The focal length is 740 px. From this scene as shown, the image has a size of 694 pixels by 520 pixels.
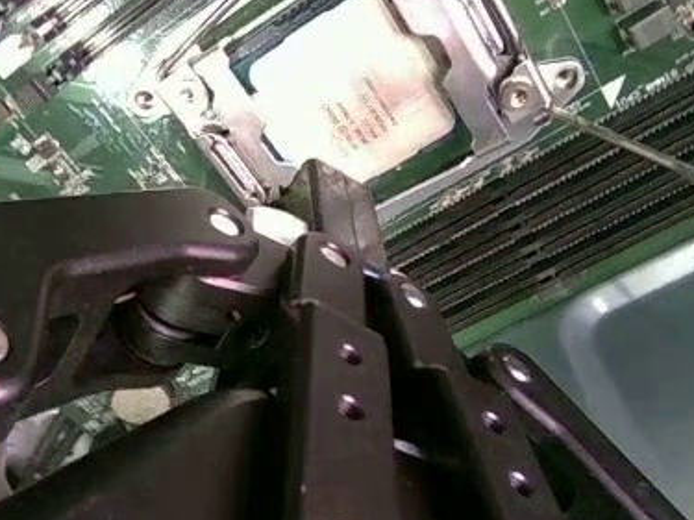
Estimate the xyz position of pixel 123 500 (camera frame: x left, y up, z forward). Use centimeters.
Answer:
(2.1, -2.3, 6.7)

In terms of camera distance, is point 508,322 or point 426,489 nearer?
point 426,489

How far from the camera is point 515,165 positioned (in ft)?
0.680

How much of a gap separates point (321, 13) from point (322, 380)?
0.377 feet

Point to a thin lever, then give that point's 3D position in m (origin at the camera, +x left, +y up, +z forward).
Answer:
[681, 169], at (-0.067, 0.018, 0.155)

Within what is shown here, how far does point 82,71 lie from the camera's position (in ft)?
0.610

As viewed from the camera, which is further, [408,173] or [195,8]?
[408,173]

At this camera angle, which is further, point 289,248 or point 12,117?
point 12,117

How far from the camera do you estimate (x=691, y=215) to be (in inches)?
8.40

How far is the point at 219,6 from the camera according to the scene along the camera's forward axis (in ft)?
0.590

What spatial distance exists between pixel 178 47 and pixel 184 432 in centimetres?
13.1

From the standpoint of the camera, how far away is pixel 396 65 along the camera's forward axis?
18.3 cm

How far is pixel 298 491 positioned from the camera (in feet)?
0.229

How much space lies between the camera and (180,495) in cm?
7.1

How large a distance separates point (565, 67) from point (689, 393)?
87 millimetres

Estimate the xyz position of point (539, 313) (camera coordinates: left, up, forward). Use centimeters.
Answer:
(-5.8, -1.6, 23.2)

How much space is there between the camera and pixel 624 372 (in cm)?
20.4

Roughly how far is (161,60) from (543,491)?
14.4 centimetres

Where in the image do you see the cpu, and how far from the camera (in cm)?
[365, 74], 18.4 cm
